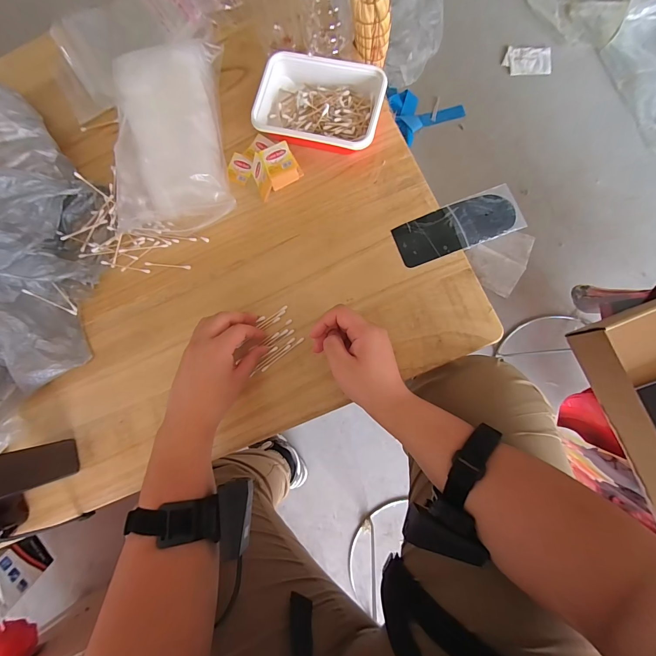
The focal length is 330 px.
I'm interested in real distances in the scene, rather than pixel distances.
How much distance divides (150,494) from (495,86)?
1346 mm

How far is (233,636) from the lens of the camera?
0.35 m

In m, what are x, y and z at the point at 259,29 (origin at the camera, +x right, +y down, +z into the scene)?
(-0.098, -0.430, 0.471)

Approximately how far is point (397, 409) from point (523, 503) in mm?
129

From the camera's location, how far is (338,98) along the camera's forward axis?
18.06 inches

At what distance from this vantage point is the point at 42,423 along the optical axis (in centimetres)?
48.3

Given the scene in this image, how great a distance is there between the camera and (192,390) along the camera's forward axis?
0.34 m

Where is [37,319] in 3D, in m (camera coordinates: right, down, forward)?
(-0.400, -0.012, 0.450)

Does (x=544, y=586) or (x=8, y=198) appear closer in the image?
(x=544, y=586)

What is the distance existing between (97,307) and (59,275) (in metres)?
0.06

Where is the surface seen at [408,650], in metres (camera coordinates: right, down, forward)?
(0.083, 0.332, 0.337)

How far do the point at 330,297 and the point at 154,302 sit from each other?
0.25 m

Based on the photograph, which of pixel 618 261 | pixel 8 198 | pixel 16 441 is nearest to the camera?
pixel 8 198

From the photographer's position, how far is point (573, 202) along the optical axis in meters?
0.90

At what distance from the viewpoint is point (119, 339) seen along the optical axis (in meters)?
0.46

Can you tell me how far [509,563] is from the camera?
11.04 inches

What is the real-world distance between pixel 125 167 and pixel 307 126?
0.26 metres

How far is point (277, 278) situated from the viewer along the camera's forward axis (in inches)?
17.76

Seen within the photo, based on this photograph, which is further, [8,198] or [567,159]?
[567,159]

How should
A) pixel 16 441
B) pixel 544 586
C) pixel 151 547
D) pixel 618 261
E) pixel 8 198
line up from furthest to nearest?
pixel 618 261
pixel 16 441
pixel 8 198
pixel 151 547
pixel 544 586

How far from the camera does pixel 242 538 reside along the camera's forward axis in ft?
1.08

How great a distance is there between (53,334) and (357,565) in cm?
87.7

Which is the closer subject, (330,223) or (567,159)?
(330,223)
